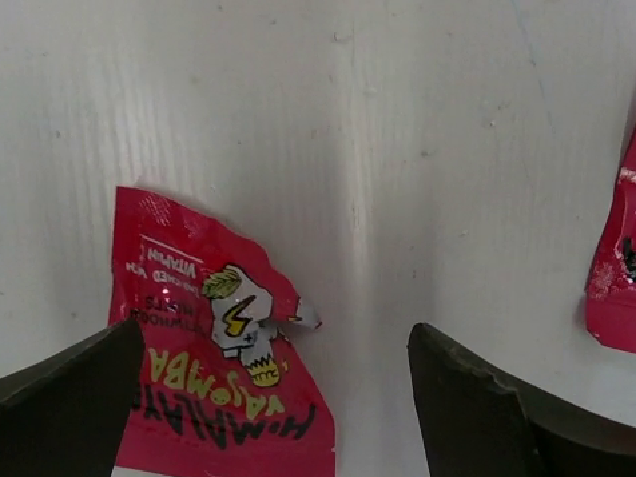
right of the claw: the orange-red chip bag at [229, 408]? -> no
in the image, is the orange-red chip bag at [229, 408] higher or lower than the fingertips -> lower
